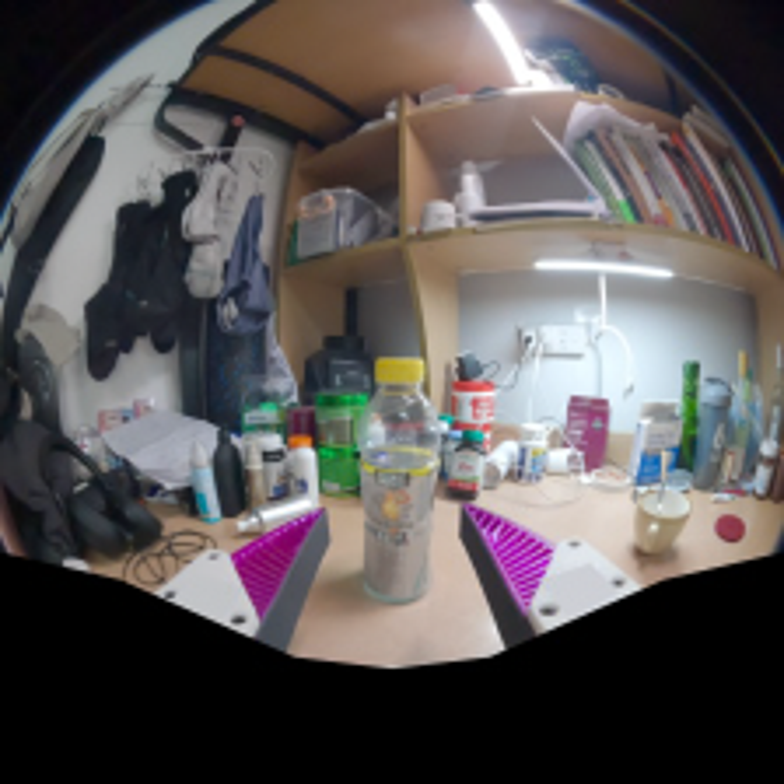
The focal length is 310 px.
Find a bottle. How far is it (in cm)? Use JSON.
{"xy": [400, 456], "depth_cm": 23.0}
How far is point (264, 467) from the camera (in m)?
0.448
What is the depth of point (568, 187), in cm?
54.2
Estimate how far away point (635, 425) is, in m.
0.640
